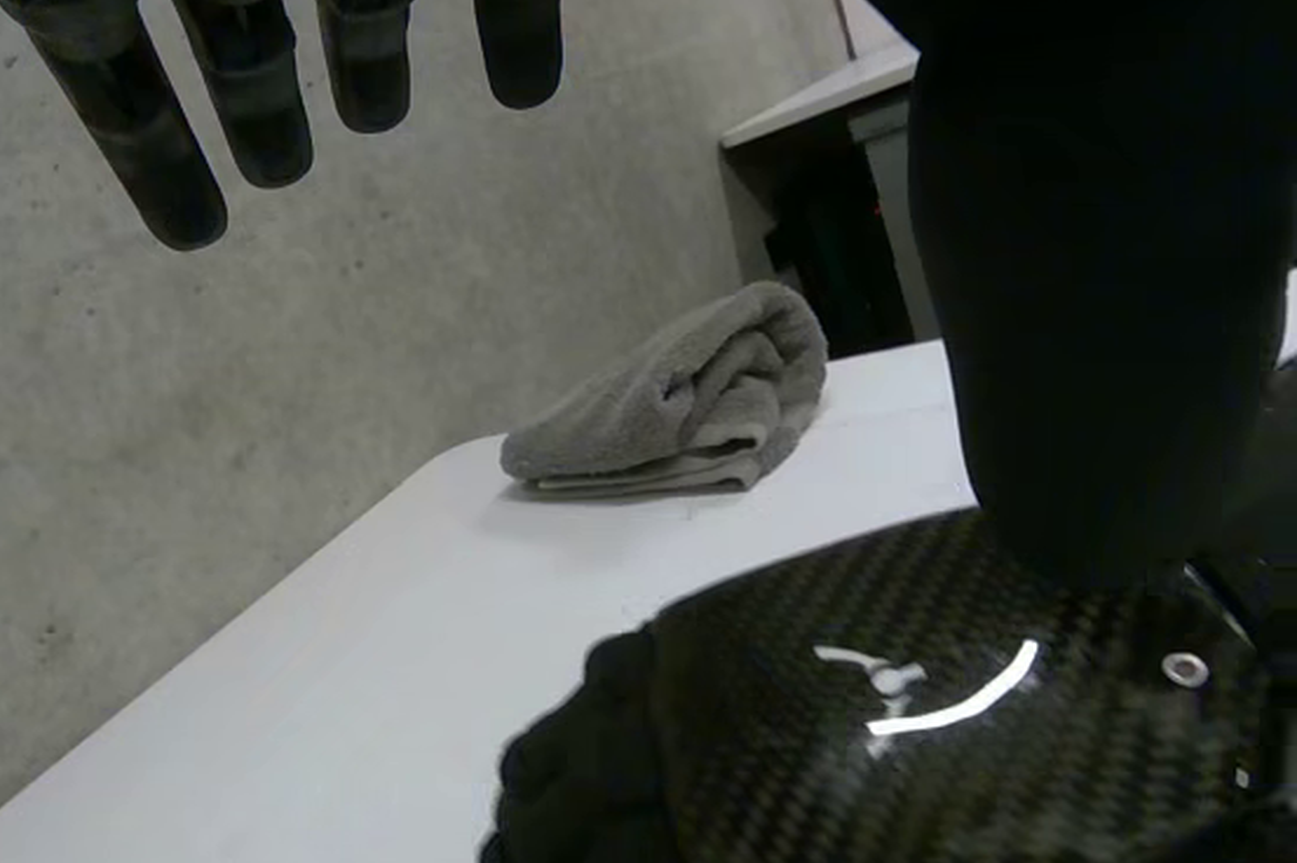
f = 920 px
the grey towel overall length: 0.204 m
